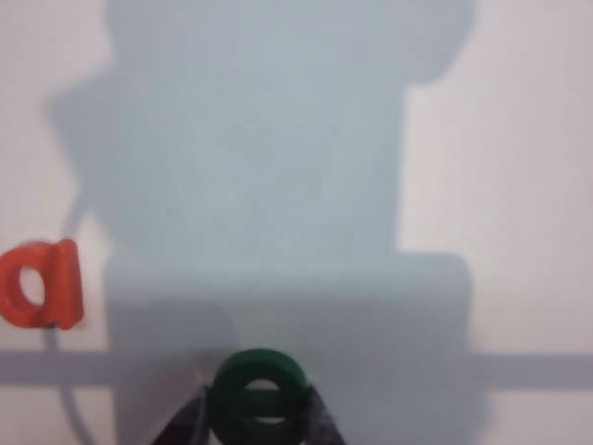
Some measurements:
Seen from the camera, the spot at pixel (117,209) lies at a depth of 11 centimetres.
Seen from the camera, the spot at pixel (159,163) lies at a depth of 11 centimetres.
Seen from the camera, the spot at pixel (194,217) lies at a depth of 11 centimetres.
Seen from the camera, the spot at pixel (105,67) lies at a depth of 10 centimetres.
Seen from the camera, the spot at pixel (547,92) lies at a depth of 11 centimetres.
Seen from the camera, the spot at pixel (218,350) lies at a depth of 12 centimetres.
